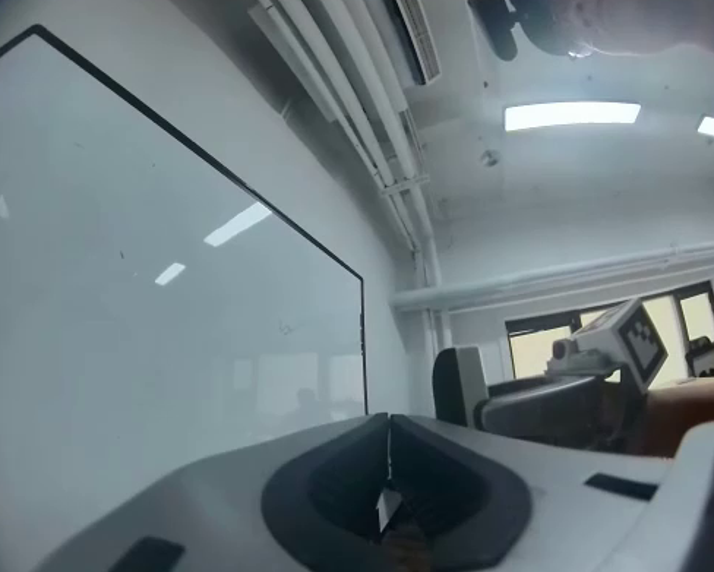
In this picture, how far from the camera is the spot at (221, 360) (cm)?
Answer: The z-distance from the camera to the spot at (221, 360) is 37.4 cm.
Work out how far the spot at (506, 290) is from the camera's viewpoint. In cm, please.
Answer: The distance from the camera to the spot at (506, 290) is 181.5 cm.
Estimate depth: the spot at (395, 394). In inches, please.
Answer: The camera sees the spot at (395, 394) at a depth of 75.7 in.
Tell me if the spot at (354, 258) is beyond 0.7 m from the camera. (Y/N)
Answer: Y
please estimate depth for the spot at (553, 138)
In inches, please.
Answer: Relative to the camera, the spot at (553, 138) sits at a depth of 62.3 in.
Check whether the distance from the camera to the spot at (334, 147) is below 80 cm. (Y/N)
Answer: N
